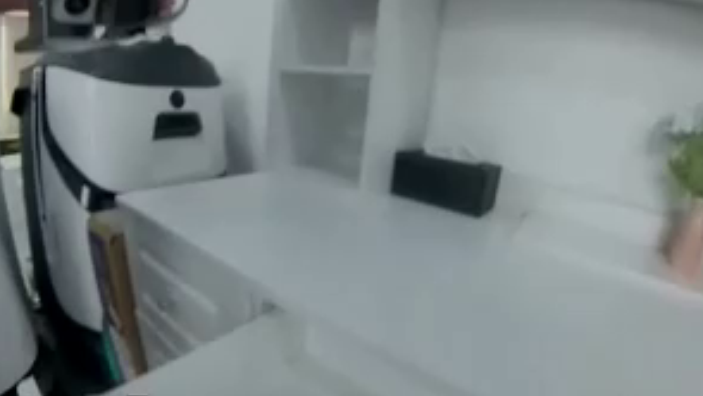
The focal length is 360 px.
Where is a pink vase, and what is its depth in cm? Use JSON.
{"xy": [692, 237], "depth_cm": 52.8}
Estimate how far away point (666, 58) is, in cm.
56.8
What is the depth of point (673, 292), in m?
0.467
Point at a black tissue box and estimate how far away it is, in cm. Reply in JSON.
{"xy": [458, 187], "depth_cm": 73.3}
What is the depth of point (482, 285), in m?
0.442
